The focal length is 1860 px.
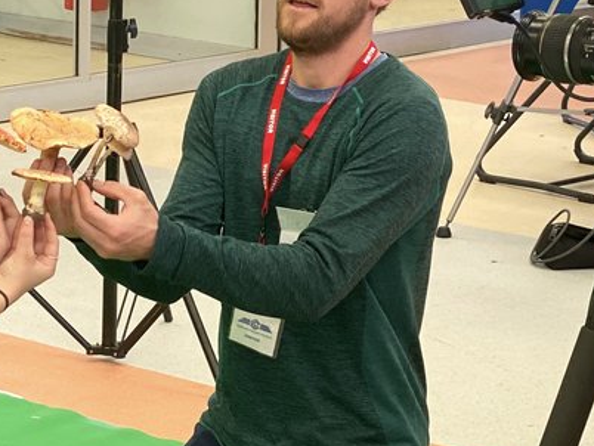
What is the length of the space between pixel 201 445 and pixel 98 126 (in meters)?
0.58

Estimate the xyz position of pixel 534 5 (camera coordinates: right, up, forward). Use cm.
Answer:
(84, 77, 658)

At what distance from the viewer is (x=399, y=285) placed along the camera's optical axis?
2861mm

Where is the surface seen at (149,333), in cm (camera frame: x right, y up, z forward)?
(-38, -28, 475)

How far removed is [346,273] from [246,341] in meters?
0.24

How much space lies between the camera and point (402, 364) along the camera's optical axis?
2874 mm

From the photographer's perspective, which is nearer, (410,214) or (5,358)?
(410,214)

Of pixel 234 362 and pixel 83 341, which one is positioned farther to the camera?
pixel 83 341

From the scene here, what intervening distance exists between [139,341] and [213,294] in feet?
6.58

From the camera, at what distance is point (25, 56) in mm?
7208

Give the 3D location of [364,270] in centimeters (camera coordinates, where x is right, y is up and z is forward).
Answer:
(10, -7, 274)

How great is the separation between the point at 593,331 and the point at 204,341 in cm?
195

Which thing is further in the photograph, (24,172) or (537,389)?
(537,389)

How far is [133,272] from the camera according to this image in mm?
2752

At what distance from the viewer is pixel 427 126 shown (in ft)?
9.27

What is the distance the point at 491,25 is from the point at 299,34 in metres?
6.42

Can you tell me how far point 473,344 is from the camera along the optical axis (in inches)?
187

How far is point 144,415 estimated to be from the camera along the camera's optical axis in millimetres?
4153

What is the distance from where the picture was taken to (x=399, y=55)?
866 cm

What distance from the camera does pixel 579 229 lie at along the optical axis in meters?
5.51

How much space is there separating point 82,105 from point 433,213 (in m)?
4.54
